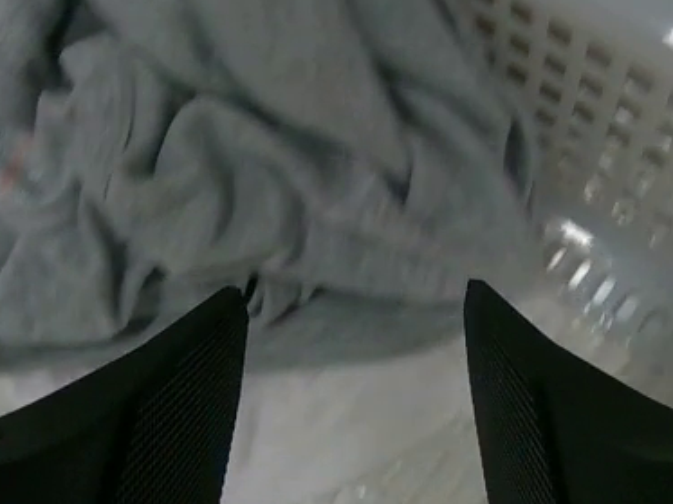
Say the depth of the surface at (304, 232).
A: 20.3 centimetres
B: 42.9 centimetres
A
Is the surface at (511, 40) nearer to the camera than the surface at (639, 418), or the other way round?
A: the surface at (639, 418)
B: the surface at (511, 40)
A
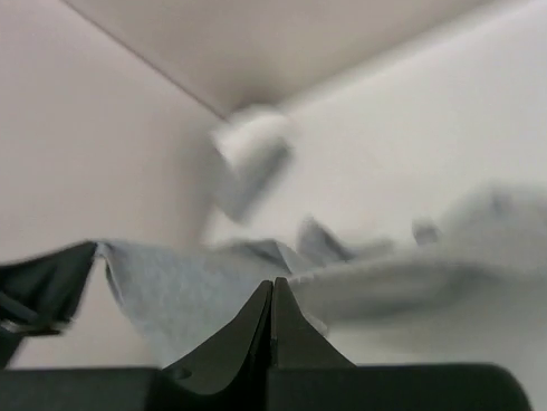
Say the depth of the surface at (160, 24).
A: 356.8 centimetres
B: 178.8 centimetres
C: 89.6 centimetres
C
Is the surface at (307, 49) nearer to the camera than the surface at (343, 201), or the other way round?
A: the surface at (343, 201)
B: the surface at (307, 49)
A
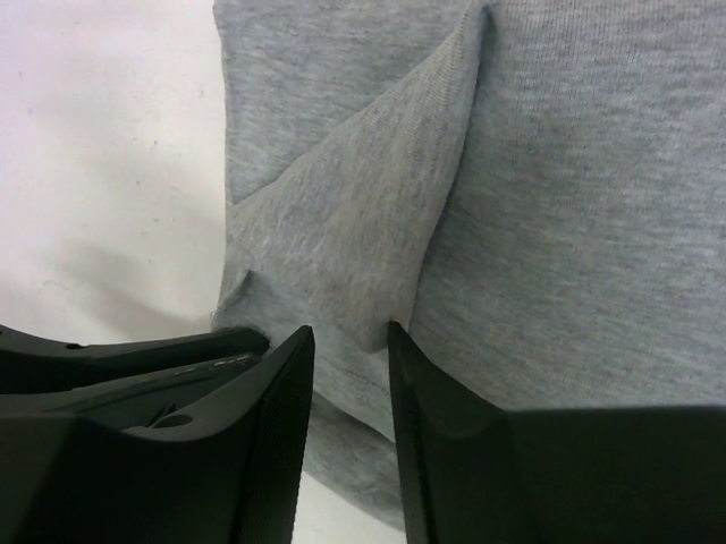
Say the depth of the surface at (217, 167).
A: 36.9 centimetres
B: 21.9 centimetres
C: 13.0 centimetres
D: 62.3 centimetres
B
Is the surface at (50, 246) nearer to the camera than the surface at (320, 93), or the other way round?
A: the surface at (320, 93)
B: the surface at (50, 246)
A
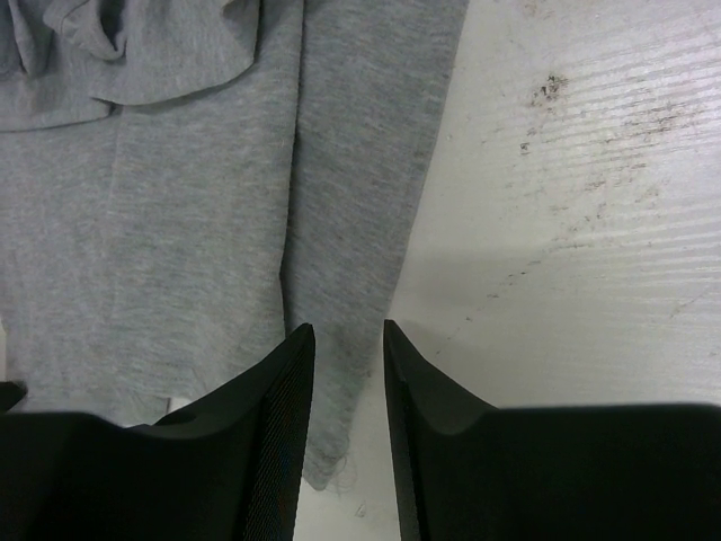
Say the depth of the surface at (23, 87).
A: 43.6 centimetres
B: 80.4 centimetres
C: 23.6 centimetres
C
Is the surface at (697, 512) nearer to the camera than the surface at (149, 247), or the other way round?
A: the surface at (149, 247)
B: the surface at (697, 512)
B
